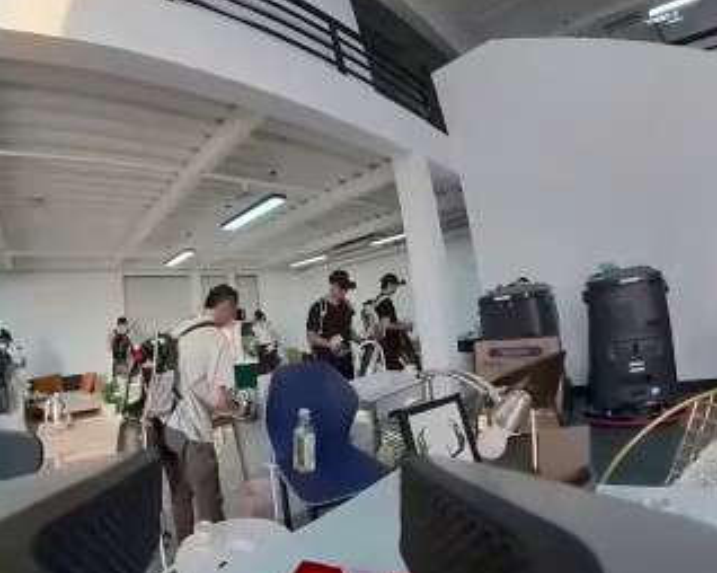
In terms of distance from the camera, does the surface at (68, 364) exceed the surface at (307, 170)?
Answer: Yes
Which is closest to the camera between the surface at (23, 199) and the surface at (192, 474)?
Answer: The surface at (192, 474)
Find the distance between the surface at (544, 335) and the camera. Use m.
Answer: 2.45 m
